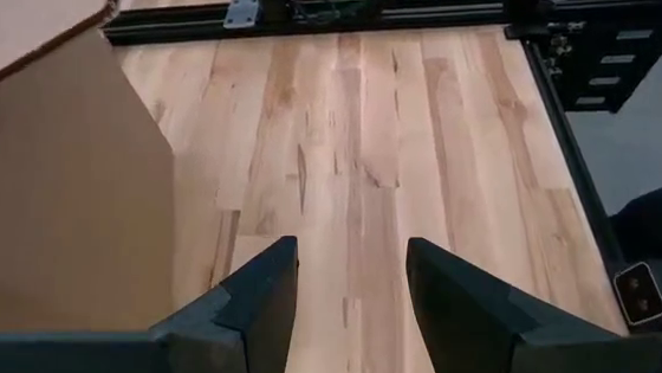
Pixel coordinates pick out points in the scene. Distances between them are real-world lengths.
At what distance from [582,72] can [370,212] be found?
0.48 metres

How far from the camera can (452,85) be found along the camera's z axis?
0.52 metres

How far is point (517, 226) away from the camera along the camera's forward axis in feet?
1.30

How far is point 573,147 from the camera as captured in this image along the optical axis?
0.45 metres

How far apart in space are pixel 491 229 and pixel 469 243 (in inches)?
1.14

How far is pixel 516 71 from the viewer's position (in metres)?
0.53

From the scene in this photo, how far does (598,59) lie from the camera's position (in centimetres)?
61.3

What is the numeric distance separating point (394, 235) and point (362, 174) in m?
0.09

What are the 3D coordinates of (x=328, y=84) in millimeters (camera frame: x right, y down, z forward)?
(-5, -143, 540)

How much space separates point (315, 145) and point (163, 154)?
18.1cm

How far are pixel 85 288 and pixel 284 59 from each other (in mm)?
429

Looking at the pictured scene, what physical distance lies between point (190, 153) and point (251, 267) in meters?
0.43

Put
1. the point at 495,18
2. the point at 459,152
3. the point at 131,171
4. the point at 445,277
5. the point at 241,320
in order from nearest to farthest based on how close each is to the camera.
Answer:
the point at 241,320 → the point at 445,277 → the point at 131,171 → the point at 459,152 → the point at 495,18

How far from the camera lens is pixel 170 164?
46.1 centimetres

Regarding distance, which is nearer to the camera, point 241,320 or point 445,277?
point 241,320

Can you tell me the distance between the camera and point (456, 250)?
1.271 feet

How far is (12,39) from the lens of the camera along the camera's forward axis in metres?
0.11

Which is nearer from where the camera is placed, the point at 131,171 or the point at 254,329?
the point at 254,329

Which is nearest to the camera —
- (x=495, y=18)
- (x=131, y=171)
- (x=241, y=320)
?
(x=241, y=320)

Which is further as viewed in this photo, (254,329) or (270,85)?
(270,85)

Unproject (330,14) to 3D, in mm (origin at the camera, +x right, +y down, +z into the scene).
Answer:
(-1, -270, 603)

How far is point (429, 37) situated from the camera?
0.59m

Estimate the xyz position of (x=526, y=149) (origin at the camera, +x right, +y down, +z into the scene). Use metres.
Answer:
(0.229, -0.043, 0.453)
